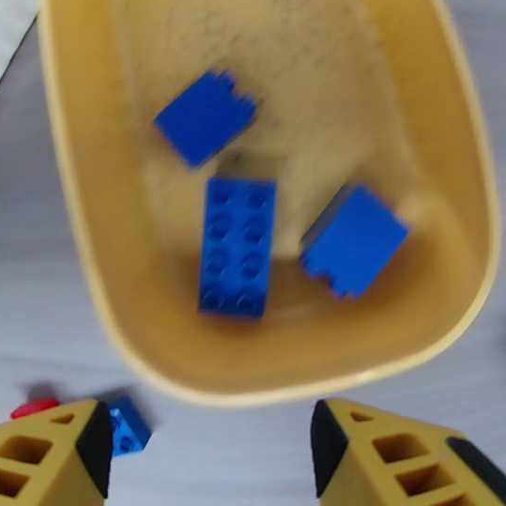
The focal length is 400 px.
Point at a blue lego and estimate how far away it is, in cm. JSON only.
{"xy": [206, 116], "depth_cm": 18.1}
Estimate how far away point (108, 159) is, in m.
0.173
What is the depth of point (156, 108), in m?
0.196
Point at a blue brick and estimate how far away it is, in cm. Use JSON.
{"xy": [357, 235], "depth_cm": 16.2}
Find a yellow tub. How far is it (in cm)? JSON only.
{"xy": [331, 27], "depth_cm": 18.1}
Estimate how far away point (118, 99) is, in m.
0.191
